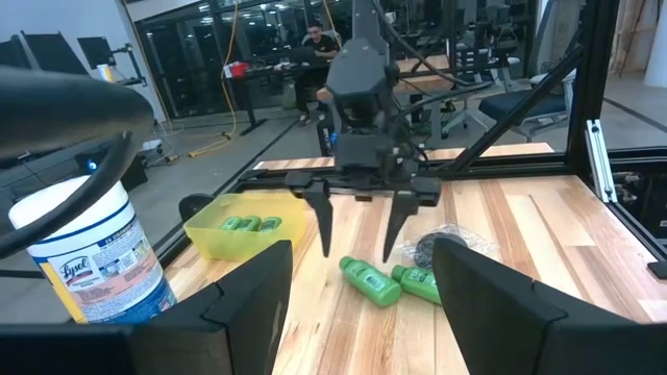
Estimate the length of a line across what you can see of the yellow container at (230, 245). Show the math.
True size ≈ 20.4 cm
Edges: (184, 227), (304, 227)
Apparent size = 304 - 184 = 120 px
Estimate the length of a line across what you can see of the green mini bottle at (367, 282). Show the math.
True size ≈ 3.3 cm
Edges: (362, 291), (375, 270)
Apparent size = √((375 - 362)² + (291 - 270)²) = 25 px
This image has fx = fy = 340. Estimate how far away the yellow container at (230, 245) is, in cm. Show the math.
Distance = focal length · true size / apparent size = 340 · 20.4 / 120 = 57.8 cm
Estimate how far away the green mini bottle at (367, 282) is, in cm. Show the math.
Distance = focal length · true size / apparent size = 340 · 3.3 / 25 = 44.9 cm
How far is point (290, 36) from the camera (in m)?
4.50
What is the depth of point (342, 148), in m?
0.36
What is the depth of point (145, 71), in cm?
479.6
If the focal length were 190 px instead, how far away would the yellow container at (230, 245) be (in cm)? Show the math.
Distance = focal length · true size / apparent size = 190 · 20.4 / 120 = 32.3 cm
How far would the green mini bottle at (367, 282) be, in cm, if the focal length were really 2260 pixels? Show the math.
Distance = focal length · true size / apparent size = 2260 · 3.3 / 25 = 298.3 cm
